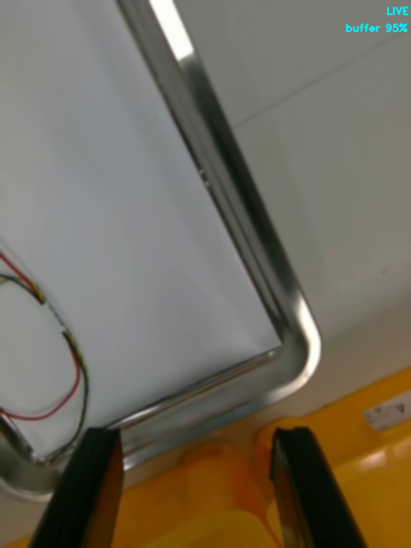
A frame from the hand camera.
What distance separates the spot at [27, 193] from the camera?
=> The spot at [27, 193] is at a depth of 21.0 cm.
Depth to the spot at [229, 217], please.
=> Seen from the camera, the spot at [229, 217] lies at a depth of 22.2 cm.
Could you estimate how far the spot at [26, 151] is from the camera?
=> From the viewpoint of this photo, the spot at [26, 151] is 20.3 cm away.
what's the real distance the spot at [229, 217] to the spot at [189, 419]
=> Between the spot at [229, 217] and the spot at [189, 419], the distance is 14.7 cm.
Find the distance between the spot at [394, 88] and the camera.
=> The spot at [394, 88] has a depth from the camera of 20.8 cm.
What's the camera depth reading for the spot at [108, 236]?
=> The camera sees the spot at [108, 236] at a depth of 22.1 cm.
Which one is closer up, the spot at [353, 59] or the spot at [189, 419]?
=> Between the spot at [189, 419] and the spot at [353, 59], the nearer to the camera turns out to be the spot at [353, 59].
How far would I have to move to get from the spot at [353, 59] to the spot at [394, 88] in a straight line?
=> The straight-line distance between the spot at [353, 59] and the spot at [394, 88] is 3.3 cm.
